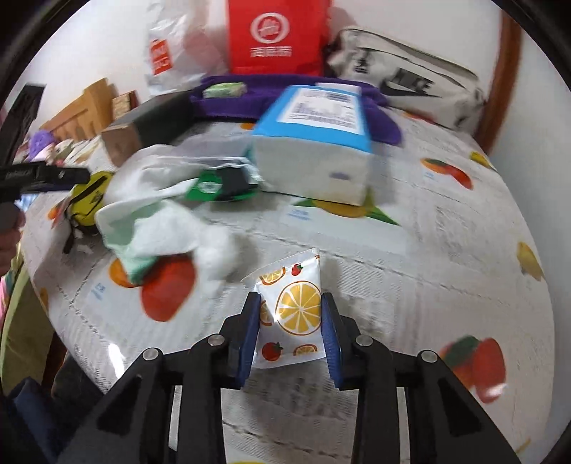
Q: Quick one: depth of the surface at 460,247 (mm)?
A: 153 mm.
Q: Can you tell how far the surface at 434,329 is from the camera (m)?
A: 0.114 m.
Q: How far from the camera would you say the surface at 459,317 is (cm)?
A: 11.6 cm.
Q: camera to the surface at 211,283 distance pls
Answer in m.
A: 0.133 m.
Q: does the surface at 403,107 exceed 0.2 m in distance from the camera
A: Yep.
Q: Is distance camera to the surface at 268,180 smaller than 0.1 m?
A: Nope.
